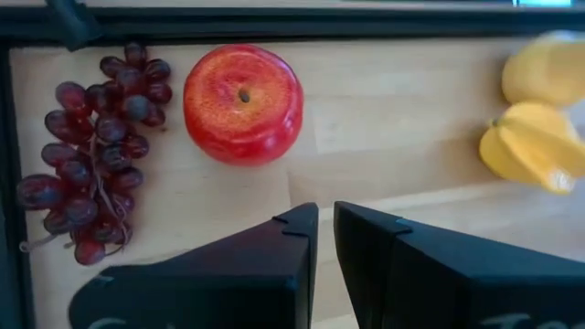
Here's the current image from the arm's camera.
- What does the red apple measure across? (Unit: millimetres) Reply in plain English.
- The true width of the red apple is 72 millimetres.
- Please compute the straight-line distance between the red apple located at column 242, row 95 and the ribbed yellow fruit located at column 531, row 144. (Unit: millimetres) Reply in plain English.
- Between the red apple located at column 242, row 95 and the ribbed yellow fruit located at column 531, row 144, the distance is 245 millimetres.
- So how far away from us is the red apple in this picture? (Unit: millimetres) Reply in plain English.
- The z-distance from the camera to the red apple is 176 millimetres.
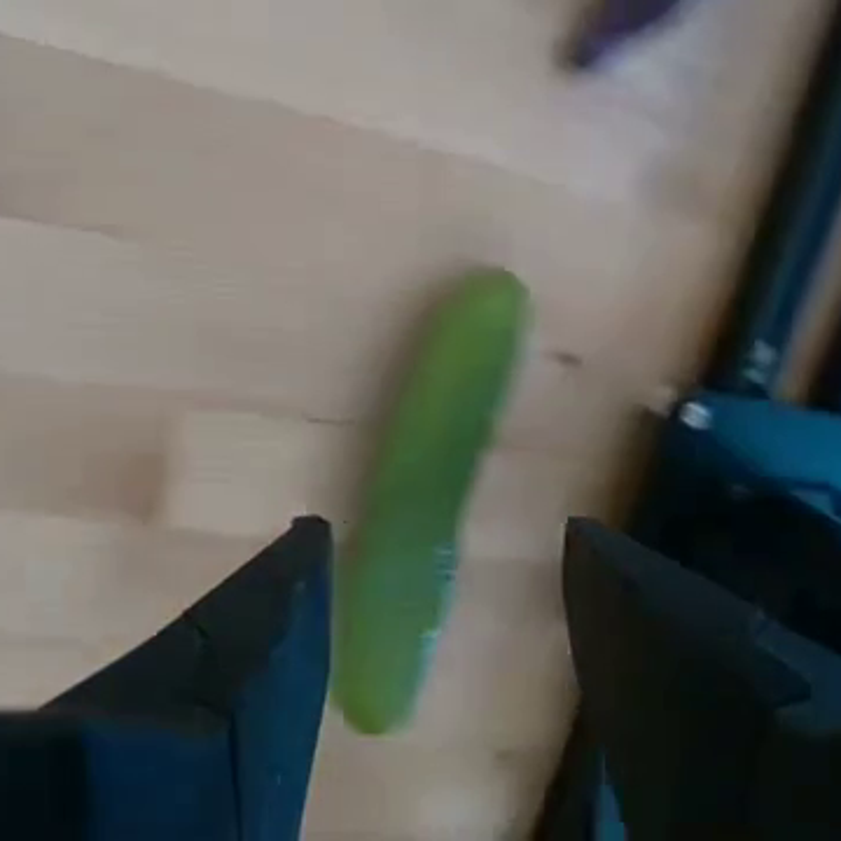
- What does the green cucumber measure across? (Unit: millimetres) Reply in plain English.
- The true width of the green cucumber is 32 millimetres.
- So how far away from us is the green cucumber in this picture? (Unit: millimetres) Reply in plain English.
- The z-distance from the camera to the green cucumber is 244 millimetres.
